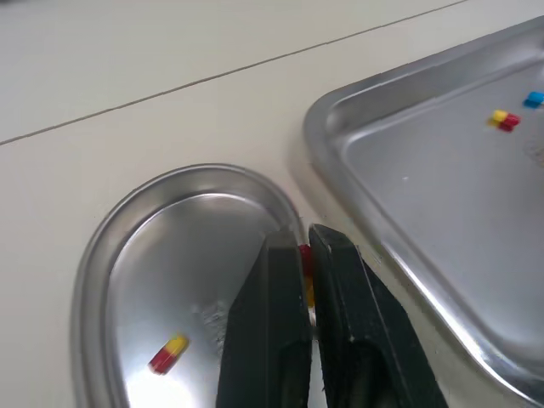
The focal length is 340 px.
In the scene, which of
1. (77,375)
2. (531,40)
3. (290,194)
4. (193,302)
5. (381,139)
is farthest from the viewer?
(531,40)

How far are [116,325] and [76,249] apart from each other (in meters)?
0.049

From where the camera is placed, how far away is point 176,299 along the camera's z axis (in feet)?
0.540

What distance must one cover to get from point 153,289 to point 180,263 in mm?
18

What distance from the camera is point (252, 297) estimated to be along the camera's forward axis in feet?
0.223

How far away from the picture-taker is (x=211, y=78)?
0.263m

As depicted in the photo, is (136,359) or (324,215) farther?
(324,215)

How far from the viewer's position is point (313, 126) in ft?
0.686

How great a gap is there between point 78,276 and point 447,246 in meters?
0.194

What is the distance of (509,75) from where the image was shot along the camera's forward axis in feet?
0.896

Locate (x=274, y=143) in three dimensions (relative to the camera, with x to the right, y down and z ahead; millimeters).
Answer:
(-1, -40, 217)

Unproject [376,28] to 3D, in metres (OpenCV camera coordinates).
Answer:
(0.093, -0.162, 0.305)

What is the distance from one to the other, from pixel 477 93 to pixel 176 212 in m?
0.245

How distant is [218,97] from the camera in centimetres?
24.7

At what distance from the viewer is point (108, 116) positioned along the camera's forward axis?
9.33 inches

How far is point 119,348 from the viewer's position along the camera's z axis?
0.487ft

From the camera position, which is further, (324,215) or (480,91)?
(480,91)

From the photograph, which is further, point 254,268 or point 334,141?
point 334,141

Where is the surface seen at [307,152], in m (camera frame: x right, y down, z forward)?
(0.020, -0.032, 0.209)

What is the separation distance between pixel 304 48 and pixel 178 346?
0.249 m

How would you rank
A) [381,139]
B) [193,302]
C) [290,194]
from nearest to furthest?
1. [193,302]
2. [290,194]
3. [381,139]

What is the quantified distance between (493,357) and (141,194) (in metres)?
0.178

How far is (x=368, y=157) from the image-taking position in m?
0.217
